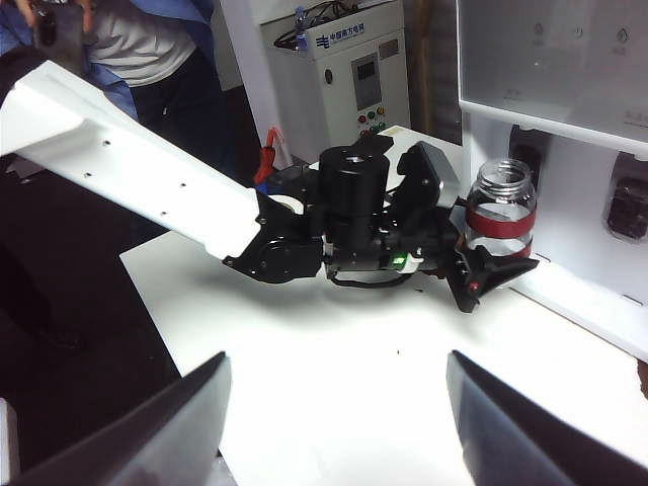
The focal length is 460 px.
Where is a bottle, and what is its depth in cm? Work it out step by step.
Location: (500, 210)
Edges: (499, 255), (502, 159)
Size in pixels = √((502 − 499)² + (255 − 159)²) = 96 px
Physical size ≈ 9.4 cm
Distance = focal length × physical size / size in pixels = 460 × 9.4 / 96 = 45.0 cm
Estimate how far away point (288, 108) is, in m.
2.15
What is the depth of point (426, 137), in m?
0.92
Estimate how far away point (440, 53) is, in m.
2.14
